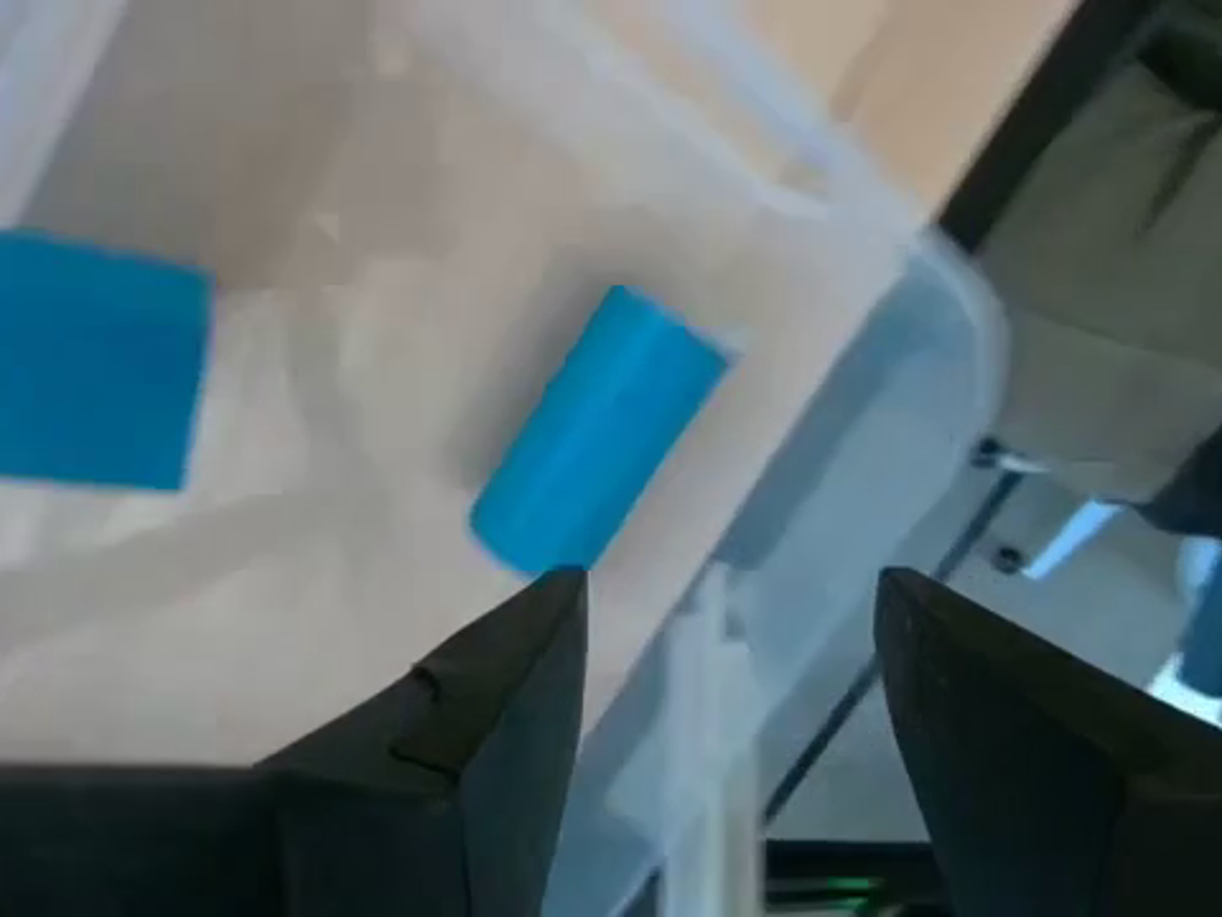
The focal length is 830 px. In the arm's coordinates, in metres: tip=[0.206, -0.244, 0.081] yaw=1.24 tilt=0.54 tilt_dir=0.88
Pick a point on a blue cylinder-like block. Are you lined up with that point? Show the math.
Blue cylinder-like block: at (627, 390)
Going straight down, the gripper lands at: (491, 347)
Gap right in the image ~ 0.018 m
Gap up in the image ~ -0.001 m
Image right, in the arm's axes = (cos(yaw), sin(yaw)) = (cos(1.24), sin(1.24)) = (0.325, 0.946)
Image up, in the arm's axes = (-sin(yaw), cos(yaw)) = (-0.946, 0.325)
Move = gap right * image right + gap up * image up = 0.018 * (0.325, 0.946) + (-0.001) * (-0.946, 0.325) = (0.007, 0.017) m
Goal = tip + move = (0.206, -0.244) + (0.007, 0.017) = (0.213, -0.227) m
Length of the move = sqrt(0.007**2 + 0.017**2) = 0.018 m
Lined up (within 0.02 m)? 0.018 < 0.02, so yes
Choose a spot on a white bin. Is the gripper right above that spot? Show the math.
White bin: at (423, 164)
Going straight down, the gripper lands at: (491, 347)
Gap right in the image ~ -0.009 m
Gap up in the image ~ 0.041 m
Image right, in the arm's axes = (cos(yaw), sin(yaw)) = (cos(1.24), sin(1.24)) = (0.325, 0.946)
Image up, in the arm's axes = (-sin(yaw), cos(yaw)) = (-0.946, 0.325)
Move = gap right * image right + gap up * image up = -0.009 * (0.325, 0.946) + 0.041 * (-0.946, 0.325) = (-0.042, 0.005) m
Goal = tip + move = (0.206, -0.244) + (-0.042, 0.005) = (0.164, -0.239) m
Length of the move = sqrt((-0.042)**2 + 0.005**2) = 0.042 m
Lined up (within 0.02 m)? 0.042 >= 0.02, so no
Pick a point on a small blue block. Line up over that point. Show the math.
Small blue block: at (80, 317)
Going straight down, the gripper lands at: (491, 347)
Gap right in the image ~ -0.069 m
Gap up in the image ~ 0.034 m
Image right, in the arm's axes = (cos(yaw), sin(yaw)) = (cos(1.24), sin(1.24)) = (0.325, 0.946)
Image up, in the arm's axes = (-sin(yaw), cos(yaw)) = (-0.946, 0.325)
Move = gap right * image right + gap up * image up = -0.069 * (0.325, 0.946) + 0.034 * (-0.946, 0.325) = (-0.055, -0.054) m
Goal = tip + move = (0.206, -0.244) + (-0.055, -0.054) = (0.151, -0.298) m
Length of the move = sqrt((-0.055)**2 + (-0.054)**2) = 0.077 m
Lined up before the move (within 0.02 m)? 0.077 >= 0.02, so no
